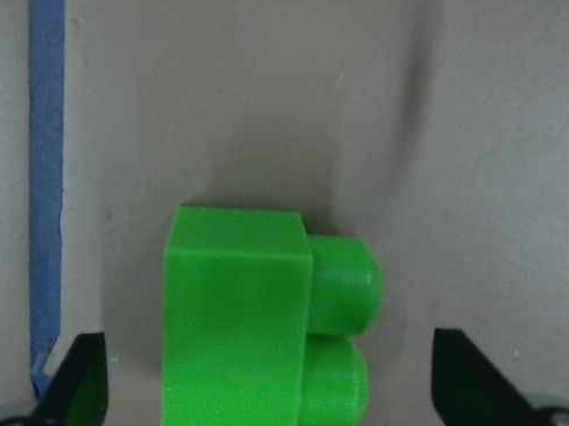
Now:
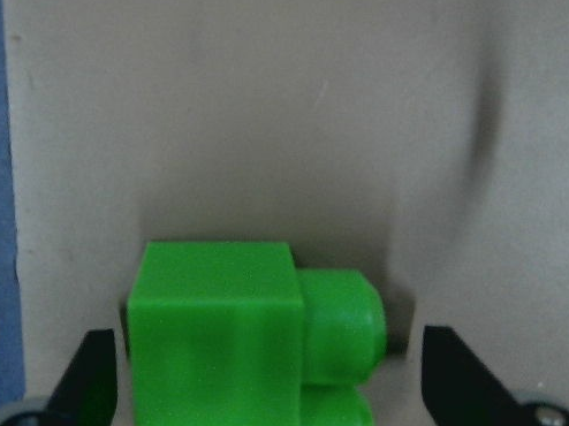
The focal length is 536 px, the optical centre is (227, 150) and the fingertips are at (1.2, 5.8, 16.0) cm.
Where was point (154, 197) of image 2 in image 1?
[186, 166]
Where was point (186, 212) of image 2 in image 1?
[212, 181]
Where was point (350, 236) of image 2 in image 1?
[355, 210]
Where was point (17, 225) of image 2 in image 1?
[64, 185]
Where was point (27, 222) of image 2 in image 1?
[72, 183]
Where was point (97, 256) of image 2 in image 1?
[132, 216]
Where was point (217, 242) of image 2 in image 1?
[237, 209]
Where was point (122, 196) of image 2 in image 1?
[157, 164]
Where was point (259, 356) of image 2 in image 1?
[273, 302]
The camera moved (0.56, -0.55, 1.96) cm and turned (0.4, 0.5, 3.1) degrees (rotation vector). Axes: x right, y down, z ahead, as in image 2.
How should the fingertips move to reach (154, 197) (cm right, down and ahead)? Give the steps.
Match in image 1: (186, 166)
Lens distortion: small
Corrected for the turn = (186, 166) rotated by (-0.4, -0.5, -3.1) degrees = (182, 172)
Shift in x = 182 - 154 = 28 px
Pixels from centre = 182 - 227 = -45 px
Depth = (focal length · move right - pixels from centre · move ahead) / shift = (536 · 0.56 - (-45) · 1.96) / 28 = (300.16 - (-88.2)) / 28 = 388.36 / 28 = 13.9 cm
Right of the camera = (x - centre x) · depth / focal length = (154 - 227) · 13.9 / 536 = -1.9 cm
Down from the camera = (y - centre y) · depth / focal length = (197 - 150) · 13.9 / 536 = 1.2 cm
From the fingertips = (right, down, depth) - fingertips = (-1.9, 1.2, 13.9) - (1.2, 5.8, 16.0) = (-3.1, -4.6, -2.1) cm
Would closing now pinch that exact spot? no
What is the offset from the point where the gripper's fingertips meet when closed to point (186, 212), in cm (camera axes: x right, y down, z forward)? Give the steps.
Match in image 1: (212, 181)
Lens distortion: small
Corrected for the turn = (212, 181) rotated by (-0.4, -0.5, -3.1) degrees = (209, 186)
Shift in y = 186 - 212 = -26 px
Pixels from centre = 186 - 150 = 36 px
Depth = (focal length · move down - pixels from centre · move ahead) / shift = (536 · (-0.55) - 36 · 1.96) / (-26) = (-294.8 - 70.56) / (-26) = -365.36 / (-26) = 14.1 cm
Right of the camera = (x - centre x) · depth / focal length = (186 - 227) · 14.1 / 536 = -1.1 cm
Down from the camera = (y - centre y) · depth / focal length = (212 - 150) · 14.1 / 536 = 1.6 cm
From the fingertips = (right, down, depth) - fingertips = (-1.1, 1.6, 14.1) - (1.2, 5.8, 16.0) = (-2.3, -4.2, -1.9) cm
Would closing now pinch that exact spot? no
